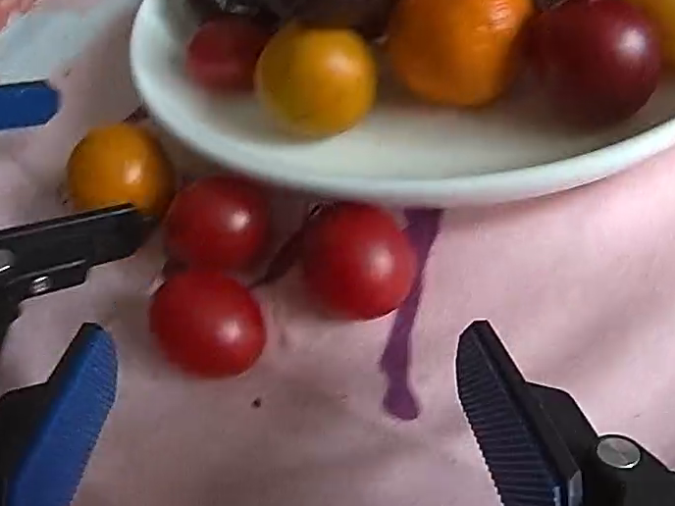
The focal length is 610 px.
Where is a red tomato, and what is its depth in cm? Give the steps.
Pixel: (358, 259)
Edges: (301, 261), (415, 261)
Size in pixels = 415 - 301 = 114 px
Real size ≈ 2.8 cm
Depth = focal length * real size / size in pixels = 610 * 2.8 / 114 = 15.0 cm
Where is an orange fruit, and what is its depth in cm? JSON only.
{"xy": [461, 15], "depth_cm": 16.1}
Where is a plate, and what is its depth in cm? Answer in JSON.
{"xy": [412, 152], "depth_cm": 18.2}
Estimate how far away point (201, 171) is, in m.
0.217
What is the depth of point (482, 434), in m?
0.097
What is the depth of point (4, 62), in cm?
33.4
